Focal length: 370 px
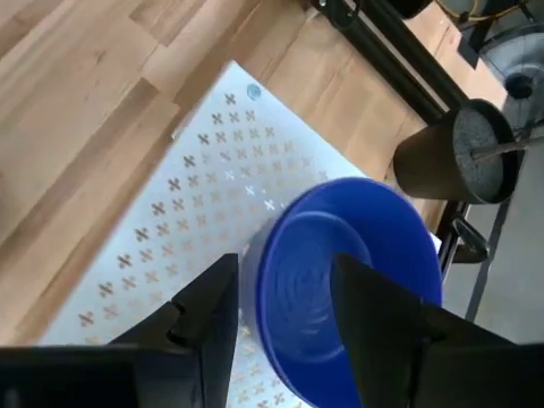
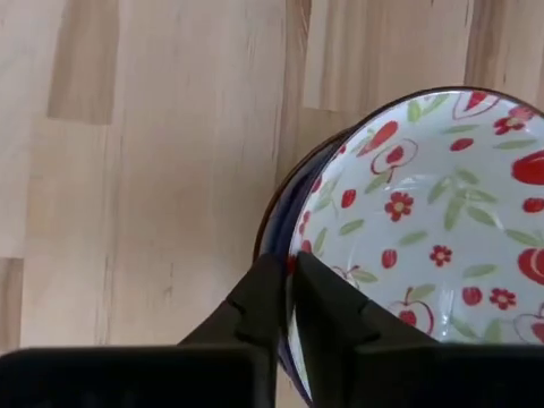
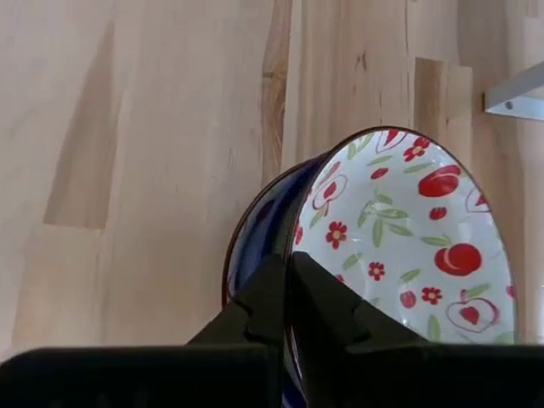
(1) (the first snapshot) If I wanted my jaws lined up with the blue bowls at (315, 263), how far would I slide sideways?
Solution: Right: 2.9 cm.
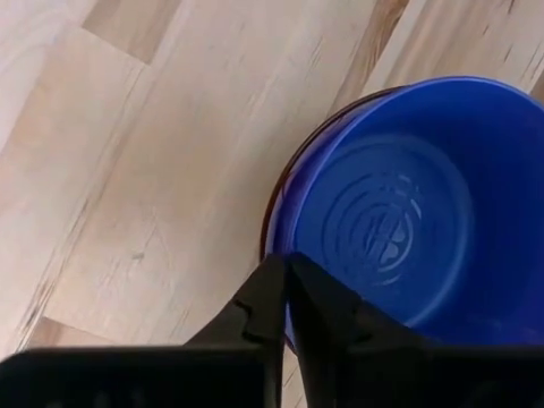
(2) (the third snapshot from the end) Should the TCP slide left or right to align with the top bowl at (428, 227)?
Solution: Right.
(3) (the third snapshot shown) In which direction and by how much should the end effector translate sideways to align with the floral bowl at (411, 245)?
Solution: Right: 5.7 cm.
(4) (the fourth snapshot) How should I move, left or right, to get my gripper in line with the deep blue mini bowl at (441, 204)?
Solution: Right.
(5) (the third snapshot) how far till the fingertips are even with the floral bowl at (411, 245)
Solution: 4.5 cm.
